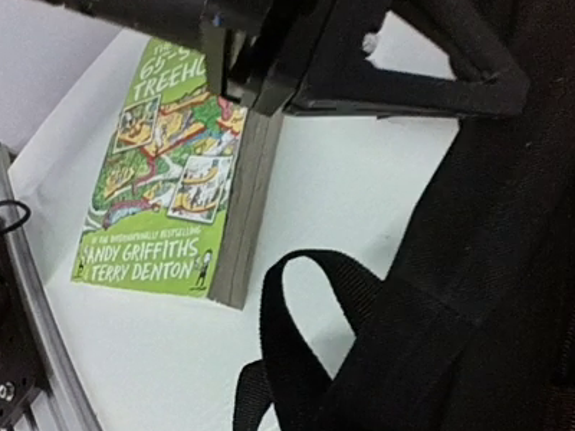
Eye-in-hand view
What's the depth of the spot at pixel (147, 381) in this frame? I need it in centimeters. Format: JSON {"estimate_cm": 28.4}
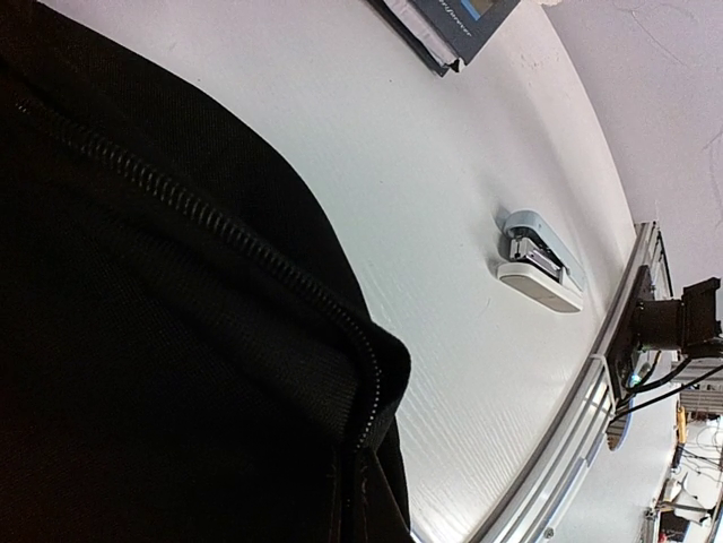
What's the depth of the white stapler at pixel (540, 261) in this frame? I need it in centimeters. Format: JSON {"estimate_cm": 26.0}
